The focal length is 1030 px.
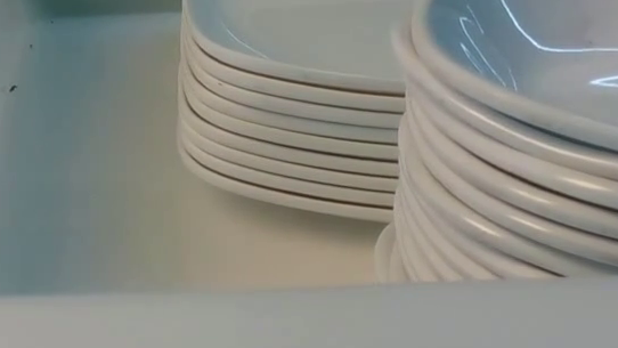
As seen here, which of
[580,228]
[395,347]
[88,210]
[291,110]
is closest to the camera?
[395,347]

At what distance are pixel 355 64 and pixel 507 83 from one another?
0.505ft

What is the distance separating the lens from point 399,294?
6.71 inches

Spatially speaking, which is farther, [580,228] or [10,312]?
[580,228]

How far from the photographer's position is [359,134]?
1.214ft

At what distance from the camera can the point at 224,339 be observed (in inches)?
6.30

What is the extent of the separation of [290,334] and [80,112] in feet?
1.229

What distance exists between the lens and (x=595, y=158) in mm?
215

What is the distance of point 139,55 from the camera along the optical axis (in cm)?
57.3

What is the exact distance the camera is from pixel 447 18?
10.11 inches

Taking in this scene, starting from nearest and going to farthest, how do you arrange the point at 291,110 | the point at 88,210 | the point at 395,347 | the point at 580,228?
the point at 395,347 → the point at 580,228 → the point at 291,110 → the point at 88,210

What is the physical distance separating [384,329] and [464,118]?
78mm

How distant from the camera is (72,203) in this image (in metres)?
0.441

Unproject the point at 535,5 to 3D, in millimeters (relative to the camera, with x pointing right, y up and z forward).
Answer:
(59, 44, 286)

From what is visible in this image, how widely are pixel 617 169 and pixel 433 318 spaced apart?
67 millimetres

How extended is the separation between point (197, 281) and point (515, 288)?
0.235m

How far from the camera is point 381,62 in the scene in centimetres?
41.5

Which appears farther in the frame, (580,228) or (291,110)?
(291,110)

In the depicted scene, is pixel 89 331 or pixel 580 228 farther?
pixel 580 228

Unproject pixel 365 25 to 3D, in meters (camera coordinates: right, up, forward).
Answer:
(0.023, 0.063, 0.445)

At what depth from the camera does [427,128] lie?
0.801 feet

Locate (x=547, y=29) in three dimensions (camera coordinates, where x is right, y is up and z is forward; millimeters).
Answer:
(62, 38, 286)
